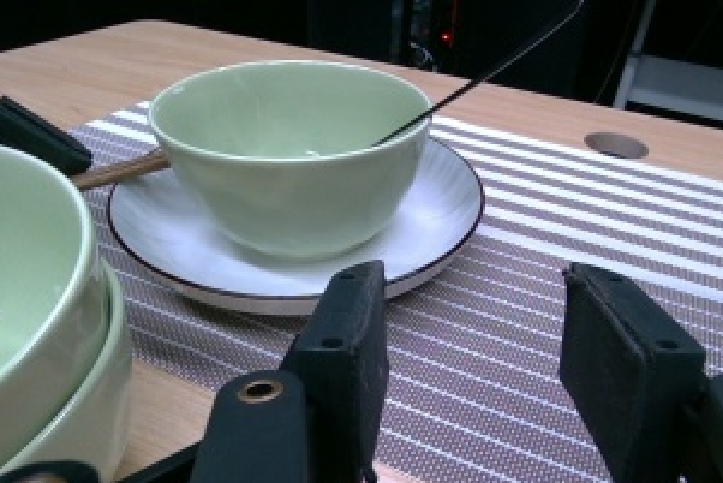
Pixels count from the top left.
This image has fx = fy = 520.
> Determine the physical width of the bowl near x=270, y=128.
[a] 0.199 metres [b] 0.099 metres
[b]
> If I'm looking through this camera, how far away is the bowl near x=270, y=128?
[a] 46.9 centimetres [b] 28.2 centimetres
[b]
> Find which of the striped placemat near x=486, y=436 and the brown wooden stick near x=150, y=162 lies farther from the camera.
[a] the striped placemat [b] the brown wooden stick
[b]
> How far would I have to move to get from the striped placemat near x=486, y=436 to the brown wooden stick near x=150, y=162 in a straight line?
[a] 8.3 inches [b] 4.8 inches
[a]
